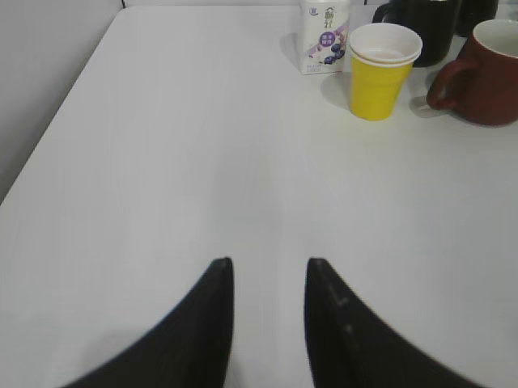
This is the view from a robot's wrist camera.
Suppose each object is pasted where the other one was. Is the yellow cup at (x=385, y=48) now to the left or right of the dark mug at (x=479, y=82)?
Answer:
Right.
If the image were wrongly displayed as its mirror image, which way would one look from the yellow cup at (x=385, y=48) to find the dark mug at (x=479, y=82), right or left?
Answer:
Left.
